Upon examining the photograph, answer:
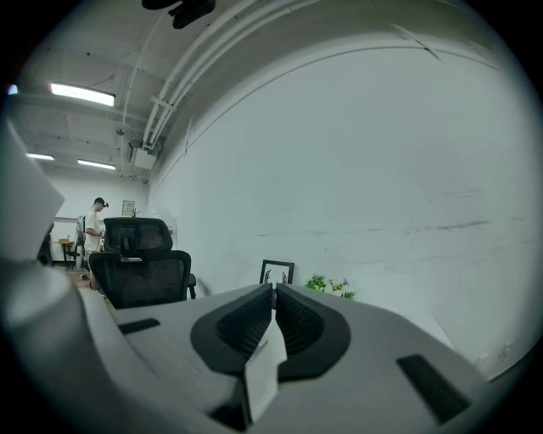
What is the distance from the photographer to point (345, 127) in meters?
0.424

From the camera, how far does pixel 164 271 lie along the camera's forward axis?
1.554ft

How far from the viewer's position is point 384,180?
1.139 feet

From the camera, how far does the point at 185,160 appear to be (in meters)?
1.388

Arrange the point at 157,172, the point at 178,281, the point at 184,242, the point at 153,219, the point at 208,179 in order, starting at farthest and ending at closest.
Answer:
1. the point at 157,172
2. the point at 184,242
3. the point at 208,179
4. the point at 178,281
5. the point at 153,219

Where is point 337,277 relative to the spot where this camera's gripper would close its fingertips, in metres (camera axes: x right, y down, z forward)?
(0.240, 0.157, 0.305)

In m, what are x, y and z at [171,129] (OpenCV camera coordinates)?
(-2.517, -2.256, 2.315)

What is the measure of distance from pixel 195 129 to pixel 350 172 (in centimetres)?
198.8

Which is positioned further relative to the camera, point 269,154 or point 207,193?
point 207,193

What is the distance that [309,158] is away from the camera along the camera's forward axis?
509mm

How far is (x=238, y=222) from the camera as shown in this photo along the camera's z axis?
0.714m

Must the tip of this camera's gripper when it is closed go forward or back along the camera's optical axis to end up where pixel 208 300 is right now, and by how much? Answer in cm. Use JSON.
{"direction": "back", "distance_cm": 3.6}

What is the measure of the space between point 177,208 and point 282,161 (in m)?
1.455

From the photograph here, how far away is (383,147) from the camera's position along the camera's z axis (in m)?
0.347

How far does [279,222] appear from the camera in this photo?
1.862 feet

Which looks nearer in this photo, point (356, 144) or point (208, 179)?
point (356, 144)

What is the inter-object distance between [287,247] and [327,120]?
23.57 inches

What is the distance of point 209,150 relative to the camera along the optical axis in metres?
1.027

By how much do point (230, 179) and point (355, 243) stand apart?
0.771 m

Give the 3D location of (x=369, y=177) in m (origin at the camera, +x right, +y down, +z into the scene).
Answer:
(0.341, -0.147, 0.377)

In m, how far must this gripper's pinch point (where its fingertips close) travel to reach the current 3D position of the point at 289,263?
0.435

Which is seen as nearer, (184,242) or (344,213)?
(344,213)

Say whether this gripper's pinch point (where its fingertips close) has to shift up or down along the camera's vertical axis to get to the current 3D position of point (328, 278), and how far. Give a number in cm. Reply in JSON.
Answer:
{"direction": "down", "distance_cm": 16.6}

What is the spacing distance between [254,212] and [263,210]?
0.055 metres

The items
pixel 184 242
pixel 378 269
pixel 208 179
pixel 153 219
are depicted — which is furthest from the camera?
pixel 184 242

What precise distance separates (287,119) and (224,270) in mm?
970

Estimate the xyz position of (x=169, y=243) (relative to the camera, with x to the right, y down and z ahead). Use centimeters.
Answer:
(-50.6, 11.9, 52.4)
